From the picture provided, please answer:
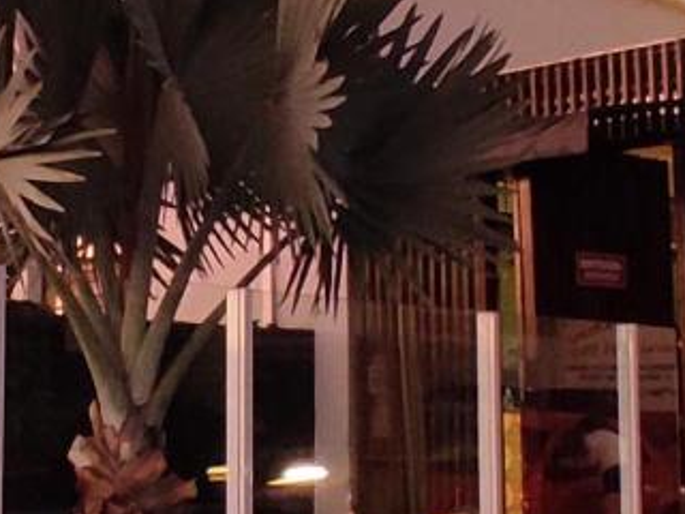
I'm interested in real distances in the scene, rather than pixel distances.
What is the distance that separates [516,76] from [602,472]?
406 cm

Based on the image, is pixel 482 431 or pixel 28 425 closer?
pixel 28 425

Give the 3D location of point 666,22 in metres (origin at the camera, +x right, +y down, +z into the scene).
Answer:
(2.84, -2.07, 15.07)

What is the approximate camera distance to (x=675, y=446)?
8.57m

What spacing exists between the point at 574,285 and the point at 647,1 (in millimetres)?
5176

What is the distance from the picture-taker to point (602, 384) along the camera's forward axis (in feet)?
25.8

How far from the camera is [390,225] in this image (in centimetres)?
670

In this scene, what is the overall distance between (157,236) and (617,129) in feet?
14.4

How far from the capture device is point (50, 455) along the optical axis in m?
5.86

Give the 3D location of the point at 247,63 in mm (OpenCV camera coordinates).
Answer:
(-359, -729, 6300)

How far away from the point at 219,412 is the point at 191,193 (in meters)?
0.82

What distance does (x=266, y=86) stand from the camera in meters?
6.28

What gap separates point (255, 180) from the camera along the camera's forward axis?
6332 mm

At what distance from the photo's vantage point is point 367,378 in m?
6.63

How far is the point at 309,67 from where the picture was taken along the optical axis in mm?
6124

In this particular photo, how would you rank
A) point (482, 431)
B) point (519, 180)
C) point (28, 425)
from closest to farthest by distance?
point (28, 425), point (482, 431), point (519, 180)

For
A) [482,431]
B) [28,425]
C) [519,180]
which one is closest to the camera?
[28,425]

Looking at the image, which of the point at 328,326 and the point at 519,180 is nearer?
the point at 328,326

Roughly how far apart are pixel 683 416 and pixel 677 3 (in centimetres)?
640

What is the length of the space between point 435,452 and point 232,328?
135 cm

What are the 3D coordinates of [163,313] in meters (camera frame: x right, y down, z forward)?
(-0.68, 0.22, 6.39)

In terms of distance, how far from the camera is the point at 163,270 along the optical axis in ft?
24.7
